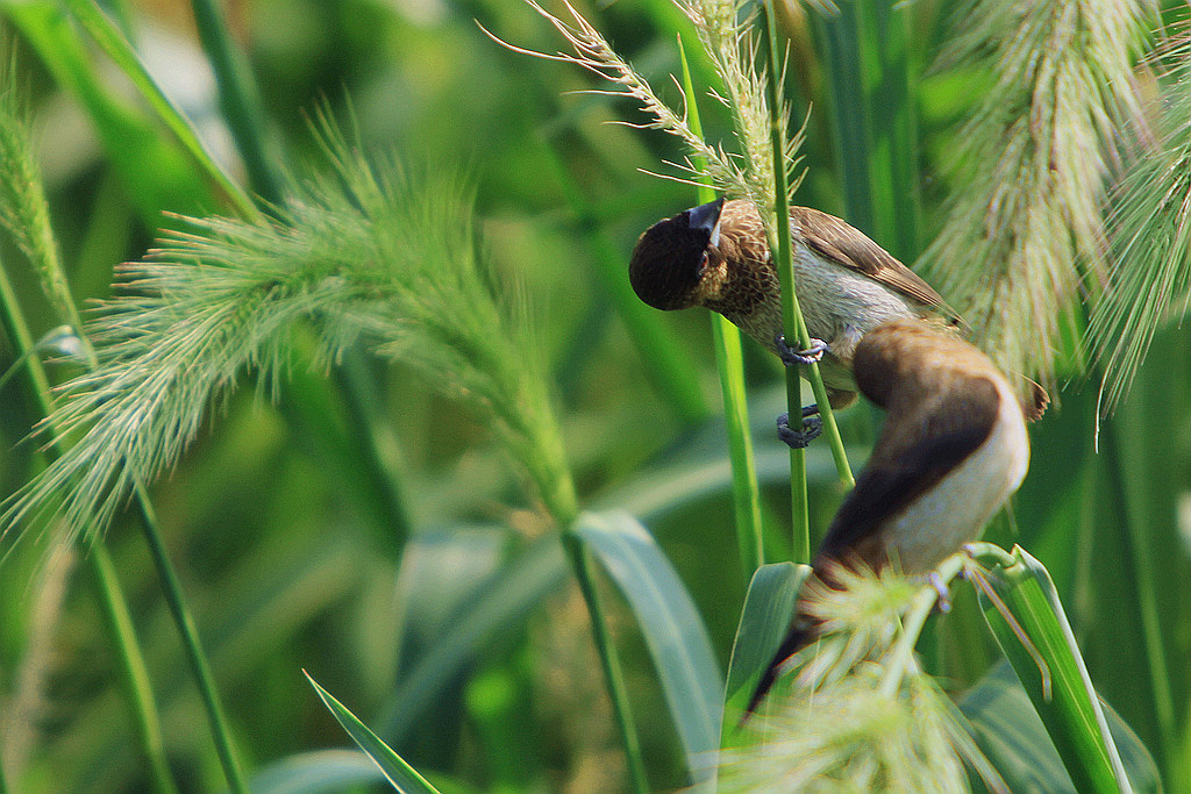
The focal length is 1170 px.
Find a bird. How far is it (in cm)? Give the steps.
Pixel: (917, 464)
Edge pixels: (746, 714), (975, 347)
Span in the image = √((975 - 746)² + (714 - 347)²) = 433 px
True span ≈ 8.6 cm
Depth = focal length · true span / span in the image = 1170 · 8.6 / 433 = 23.2 cm
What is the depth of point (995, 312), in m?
0.264
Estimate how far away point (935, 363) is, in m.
0.232
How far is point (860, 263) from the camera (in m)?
0.309
